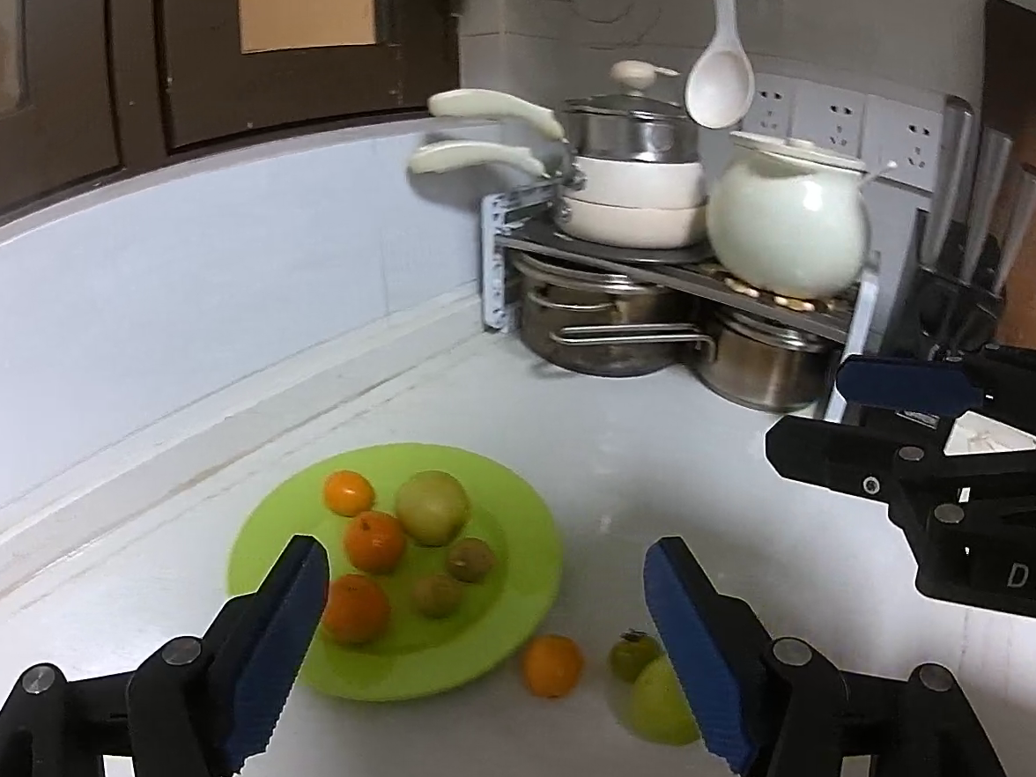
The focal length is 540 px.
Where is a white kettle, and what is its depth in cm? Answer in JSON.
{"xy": [788, 225], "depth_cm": 36.6}
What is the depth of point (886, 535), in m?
0.344
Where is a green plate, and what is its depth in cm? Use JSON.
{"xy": [421, 658], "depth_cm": 27.8}
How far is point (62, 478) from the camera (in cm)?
33.3
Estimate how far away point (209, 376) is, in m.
0.420
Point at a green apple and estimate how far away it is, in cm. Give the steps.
Location: (431, 503)
Endpoints: (406, 481), (457, 532)
Apparent span = √((457 − 406)² + (532 − 481)²) = 72 px
True span ≈ 4.8 cm
Depth = focal length × true span / apparent span = 540 × 4.8 / 72 = 36.0 cm
